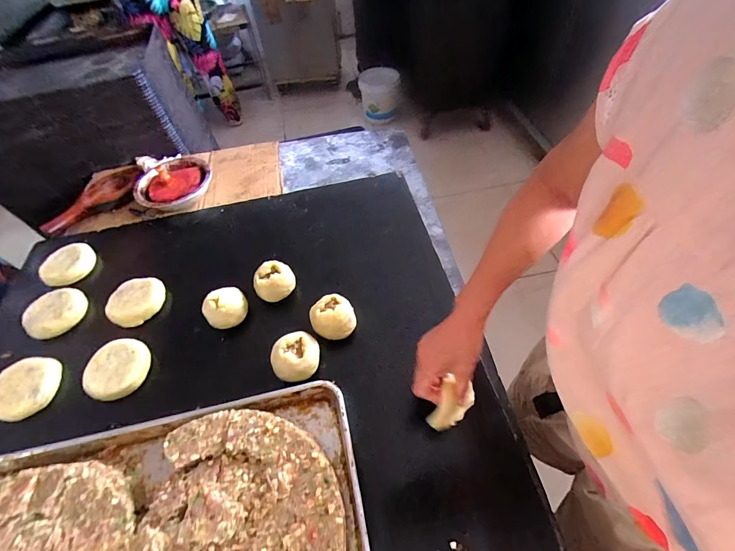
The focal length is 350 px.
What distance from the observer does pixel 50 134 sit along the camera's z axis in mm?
903

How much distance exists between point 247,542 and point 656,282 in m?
0.49

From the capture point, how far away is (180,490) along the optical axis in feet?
1.46

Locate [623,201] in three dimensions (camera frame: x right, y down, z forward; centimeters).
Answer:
(17.8, -5.2, 24.0)

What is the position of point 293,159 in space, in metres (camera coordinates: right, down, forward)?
(-0.213, -0.333, 0.987)

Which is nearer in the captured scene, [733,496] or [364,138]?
[733,496]

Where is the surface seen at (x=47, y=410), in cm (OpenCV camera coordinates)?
(-53.4, 22.5, 57.5)

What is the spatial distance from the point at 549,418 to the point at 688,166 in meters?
0.42

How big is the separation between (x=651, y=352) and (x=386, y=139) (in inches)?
36.28

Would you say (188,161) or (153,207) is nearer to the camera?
(153,207)

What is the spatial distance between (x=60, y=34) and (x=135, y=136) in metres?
1.58

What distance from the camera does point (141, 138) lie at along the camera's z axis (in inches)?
39.08

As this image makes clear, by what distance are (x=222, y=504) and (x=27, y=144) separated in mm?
1091

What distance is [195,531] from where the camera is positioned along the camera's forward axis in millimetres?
374

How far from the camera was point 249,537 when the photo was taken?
40.9 cm

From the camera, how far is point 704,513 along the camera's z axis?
0.686 ft

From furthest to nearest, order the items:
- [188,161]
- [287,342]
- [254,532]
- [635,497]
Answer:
[188,161] → [287,342] → [254,532] → [635,497]

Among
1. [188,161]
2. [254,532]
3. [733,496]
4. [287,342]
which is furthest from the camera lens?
[188,161]

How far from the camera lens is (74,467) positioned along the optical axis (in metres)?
0.47

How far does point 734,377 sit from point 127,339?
774mm

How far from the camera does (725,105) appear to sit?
0.18 meters

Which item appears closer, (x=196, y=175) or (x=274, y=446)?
(x=274, y=446)

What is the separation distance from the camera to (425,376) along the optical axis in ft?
1.47
